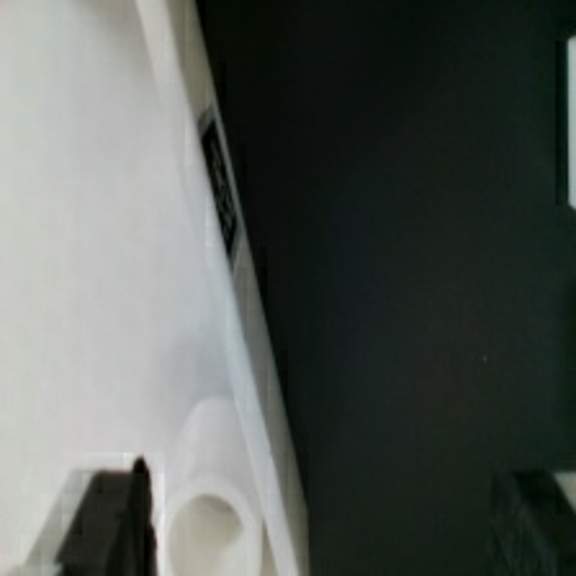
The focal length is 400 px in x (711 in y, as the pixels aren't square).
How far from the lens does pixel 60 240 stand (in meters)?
0.137

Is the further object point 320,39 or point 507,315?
point 507,315

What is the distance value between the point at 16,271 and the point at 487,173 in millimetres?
159

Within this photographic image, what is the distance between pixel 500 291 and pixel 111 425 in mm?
144

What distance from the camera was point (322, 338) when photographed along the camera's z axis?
146 mm

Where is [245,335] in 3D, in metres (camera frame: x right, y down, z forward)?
(-0.014, 0.009, 0.118)

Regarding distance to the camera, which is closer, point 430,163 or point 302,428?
point 430,163

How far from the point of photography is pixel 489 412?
15.4 centimetres

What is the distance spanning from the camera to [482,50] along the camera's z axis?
0.415 ft

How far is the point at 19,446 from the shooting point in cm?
15.2

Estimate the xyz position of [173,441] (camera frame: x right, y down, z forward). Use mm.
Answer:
(-45, 34, 154)

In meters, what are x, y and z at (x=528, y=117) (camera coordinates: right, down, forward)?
(0.076, -0.030, 0.131)

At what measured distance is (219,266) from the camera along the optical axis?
0.360 ft

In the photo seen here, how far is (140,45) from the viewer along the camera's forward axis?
0.122 meters

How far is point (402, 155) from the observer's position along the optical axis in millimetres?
133

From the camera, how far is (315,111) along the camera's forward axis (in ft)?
0.425

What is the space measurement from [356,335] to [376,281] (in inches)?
0.53

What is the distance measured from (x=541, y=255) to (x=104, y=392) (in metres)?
0.158

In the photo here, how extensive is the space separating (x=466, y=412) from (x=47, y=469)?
159 mm

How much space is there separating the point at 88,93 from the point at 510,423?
16.1 cm
